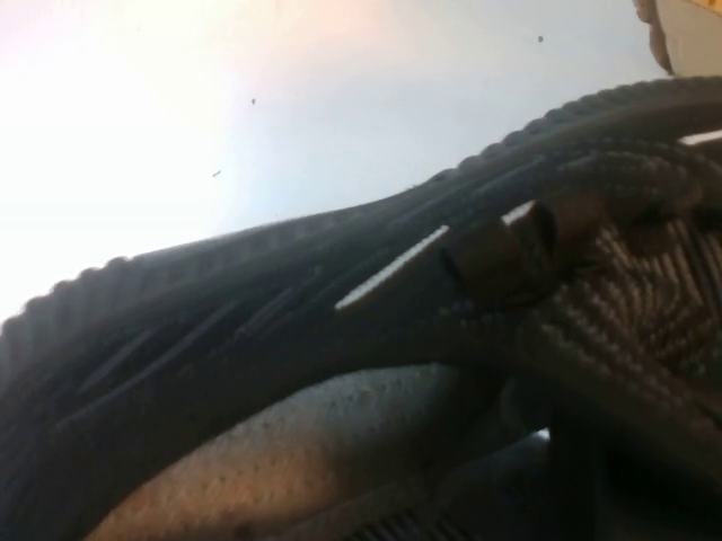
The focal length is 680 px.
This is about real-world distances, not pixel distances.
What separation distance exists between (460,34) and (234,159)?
160 millimetres

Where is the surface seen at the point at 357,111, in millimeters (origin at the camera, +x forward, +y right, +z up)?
(387, 3, 95)

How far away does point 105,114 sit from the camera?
48.3 cm

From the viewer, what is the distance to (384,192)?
0.38 metres

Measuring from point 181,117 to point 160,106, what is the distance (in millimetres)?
20

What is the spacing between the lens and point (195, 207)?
0.45m

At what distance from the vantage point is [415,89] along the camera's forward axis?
369 millimetres

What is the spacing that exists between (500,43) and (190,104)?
20.7 centimetres

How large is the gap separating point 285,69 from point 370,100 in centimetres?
6.2

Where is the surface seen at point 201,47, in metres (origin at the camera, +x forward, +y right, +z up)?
(0.440, -0.096, 0.148)

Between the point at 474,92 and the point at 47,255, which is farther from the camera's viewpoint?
the point at 47,255

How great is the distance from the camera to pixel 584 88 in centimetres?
32.7

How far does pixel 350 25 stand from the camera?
38.7 cm

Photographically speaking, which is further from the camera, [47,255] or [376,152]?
[47,255]

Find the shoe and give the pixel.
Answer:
(281, 304)

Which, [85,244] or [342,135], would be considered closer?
[342,135]

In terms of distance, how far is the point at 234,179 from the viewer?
0.43m

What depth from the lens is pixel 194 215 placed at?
449mm
